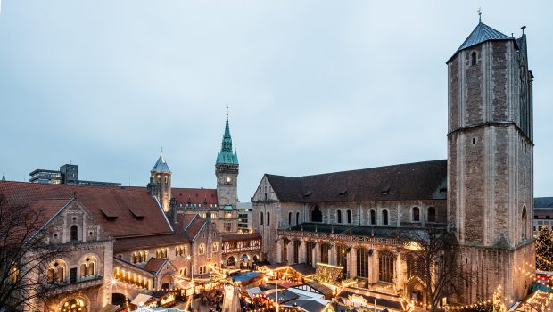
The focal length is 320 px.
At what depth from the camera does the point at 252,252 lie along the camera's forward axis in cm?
5416

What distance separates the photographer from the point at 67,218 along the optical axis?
27.5 metres

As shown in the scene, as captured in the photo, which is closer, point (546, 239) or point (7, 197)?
point (7, 197)

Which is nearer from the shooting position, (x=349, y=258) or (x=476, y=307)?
(x=476, y=307)

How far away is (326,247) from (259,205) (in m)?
15.7

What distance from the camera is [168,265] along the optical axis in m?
34.8

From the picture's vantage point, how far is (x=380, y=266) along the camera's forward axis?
3819cm

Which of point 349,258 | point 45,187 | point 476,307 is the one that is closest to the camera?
point 476,307

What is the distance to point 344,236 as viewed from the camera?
41.5 m

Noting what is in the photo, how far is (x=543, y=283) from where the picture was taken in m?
36.9

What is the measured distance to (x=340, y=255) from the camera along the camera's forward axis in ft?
140

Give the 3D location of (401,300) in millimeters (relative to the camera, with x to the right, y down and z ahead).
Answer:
(10424, 12056, 26953)

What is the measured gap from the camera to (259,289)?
99.5 ft

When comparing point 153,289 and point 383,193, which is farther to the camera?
point 383,193

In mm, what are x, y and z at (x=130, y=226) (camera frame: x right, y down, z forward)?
(-16933, 8233, 37625)

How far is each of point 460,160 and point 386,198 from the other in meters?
11.9

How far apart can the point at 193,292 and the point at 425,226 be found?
27679 millimetres

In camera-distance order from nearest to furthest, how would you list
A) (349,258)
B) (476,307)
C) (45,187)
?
(476,307) < (45,187) < (349,258)

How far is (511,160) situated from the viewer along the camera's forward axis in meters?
30.4

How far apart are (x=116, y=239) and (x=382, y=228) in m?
32.4

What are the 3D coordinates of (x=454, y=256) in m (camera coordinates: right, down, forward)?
(17.69, 9.98, 32.22)

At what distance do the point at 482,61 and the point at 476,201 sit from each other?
1385 cm

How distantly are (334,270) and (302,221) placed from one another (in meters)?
16.6
